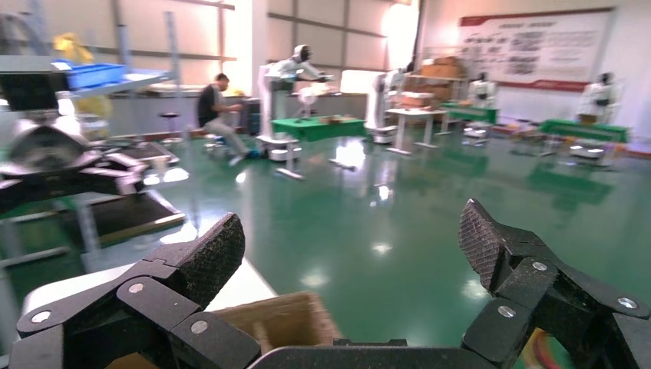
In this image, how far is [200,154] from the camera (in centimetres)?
477.6

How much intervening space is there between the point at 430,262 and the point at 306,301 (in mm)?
2026

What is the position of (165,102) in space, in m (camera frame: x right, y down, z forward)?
(-2.492, -1.307, 5.103)

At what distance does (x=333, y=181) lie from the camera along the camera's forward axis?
12.936 feet

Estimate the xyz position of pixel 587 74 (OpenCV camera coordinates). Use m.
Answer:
(4.441, -1.947, 5.673)

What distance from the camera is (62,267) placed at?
2.048 metres

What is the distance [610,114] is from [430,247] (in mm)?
4954

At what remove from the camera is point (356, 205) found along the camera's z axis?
332.1cm

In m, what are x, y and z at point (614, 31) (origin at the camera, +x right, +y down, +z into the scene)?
(4.644, -2.542, 5.386)

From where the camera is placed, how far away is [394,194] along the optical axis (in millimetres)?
3593

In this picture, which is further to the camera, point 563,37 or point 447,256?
point 563,37

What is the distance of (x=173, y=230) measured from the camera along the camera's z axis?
1.871 m

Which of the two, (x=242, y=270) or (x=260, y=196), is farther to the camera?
(x=260, y=196)

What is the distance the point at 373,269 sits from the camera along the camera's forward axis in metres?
2.326

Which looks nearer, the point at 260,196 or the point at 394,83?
the point at 260,196

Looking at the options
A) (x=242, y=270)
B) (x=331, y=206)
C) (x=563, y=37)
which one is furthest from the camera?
(x=563, y=37)

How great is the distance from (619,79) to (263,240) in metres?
6.349

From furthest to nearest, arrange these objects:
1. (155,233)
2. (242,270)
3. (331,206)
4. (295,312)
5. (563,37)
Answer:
(563,37), (331,206), (155,233), (242,270), (295,312)

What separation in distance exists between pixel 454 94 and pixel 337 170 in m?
4.194

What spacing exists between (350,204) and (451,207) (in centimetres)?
100.0

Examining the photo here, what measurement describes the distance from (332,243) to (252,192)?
131.4 cm

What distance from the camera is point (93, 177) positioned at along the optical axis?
0.342m

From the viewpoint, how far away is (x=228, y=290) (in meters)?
1.013
